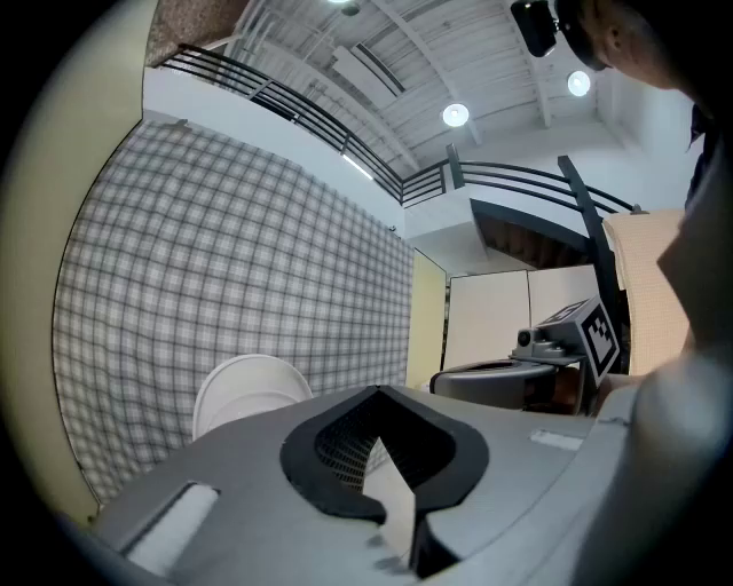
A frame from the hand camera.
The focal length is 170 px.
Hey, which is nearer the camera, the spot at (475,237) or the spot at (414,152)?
The spot at (475,237).
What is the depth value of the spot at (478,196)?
1.93 m.
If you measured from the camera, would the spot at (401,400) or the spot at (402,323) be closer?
The spot at (401,400).
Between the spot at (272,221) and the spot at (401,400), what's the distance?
0.77 m.
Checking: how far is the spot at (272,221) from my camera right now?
0.62 m.
